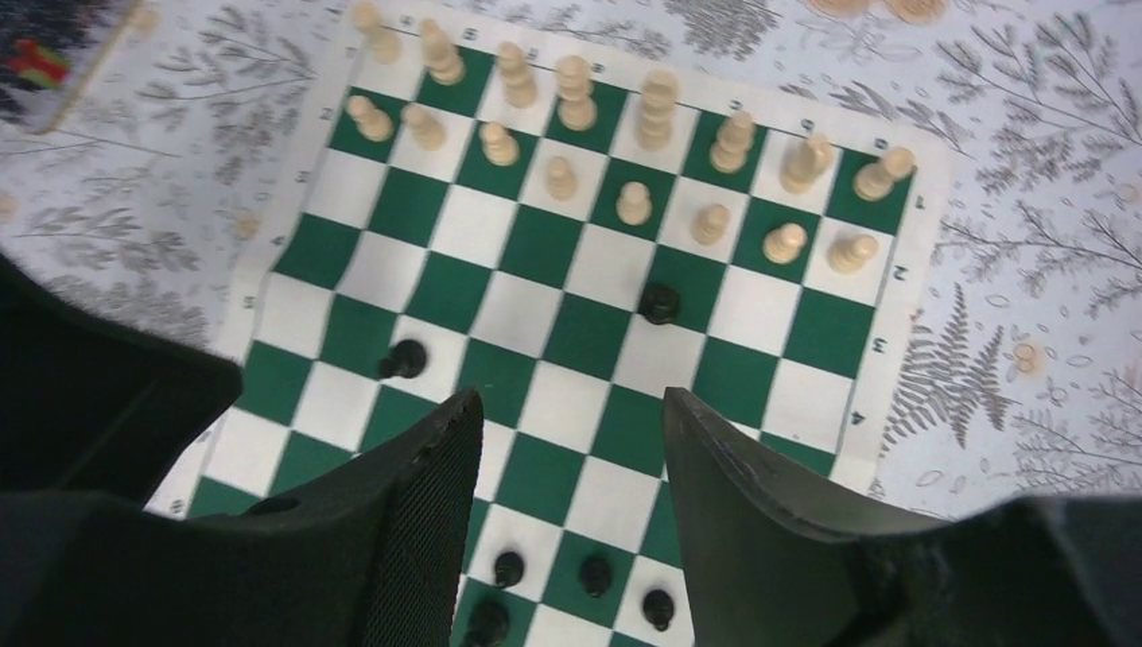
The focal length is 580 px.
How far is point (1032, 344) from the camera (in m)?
0.28
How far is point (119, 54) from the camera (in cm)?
33.2
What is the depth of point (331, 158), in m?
0.31
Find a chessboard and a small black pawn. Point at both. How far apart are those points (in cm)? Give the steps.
Chessboard: pixel (426, 243), depth ≈ 30.2 cm
Small black pawn: pixel (406, 360), depth ≈ 28.6 cm
Offset in the image plane ≈ 6.0 cm
Depth offset = 30.2 - 28.6 = 1.6 cm
Distance = √(offset in the image plane² + depth offset²) = √(6.0² + 1.6²) = 6.2 cm
